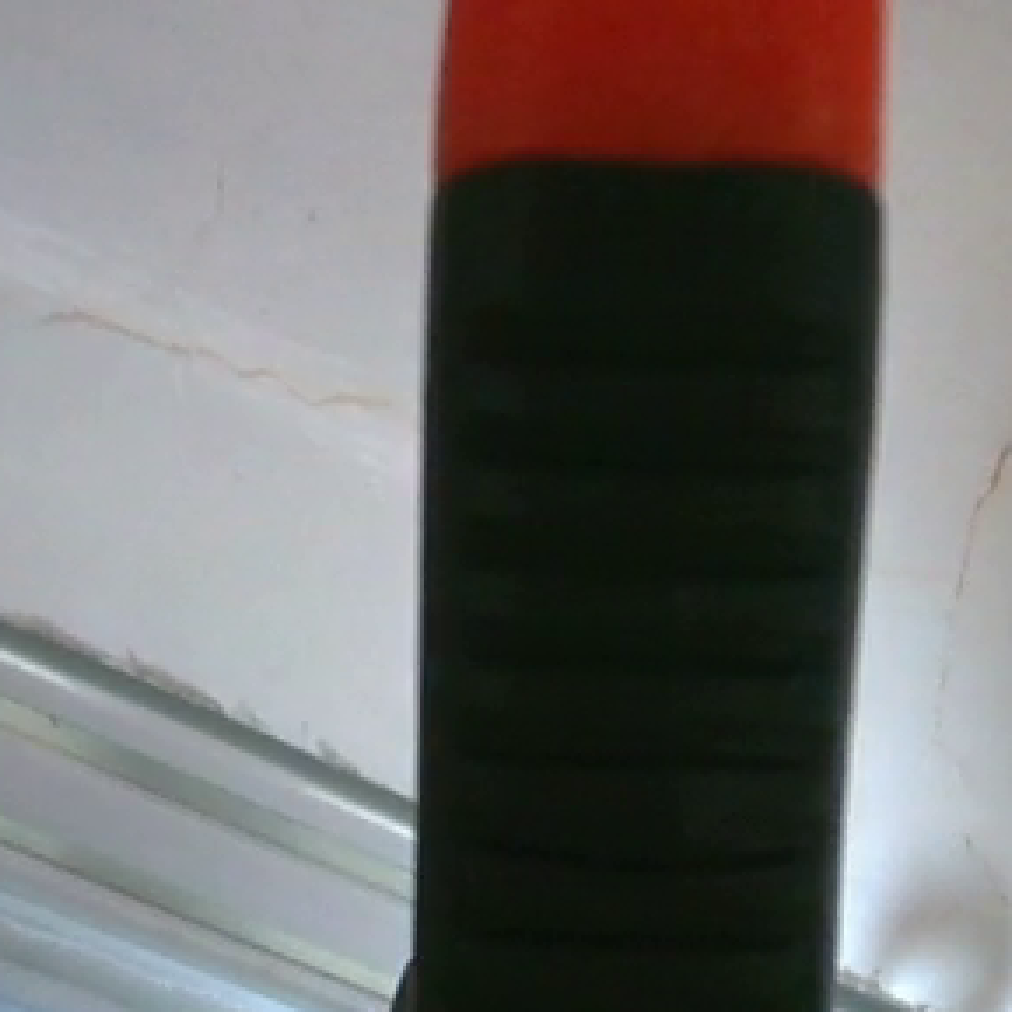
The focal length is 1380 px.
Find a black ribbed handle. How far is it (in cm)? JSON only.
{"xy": [653, 330], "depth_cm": 4.9}
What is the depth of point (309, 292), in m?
0.238
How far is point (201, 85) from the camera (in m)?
0.222
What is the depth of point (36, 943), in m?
0.307
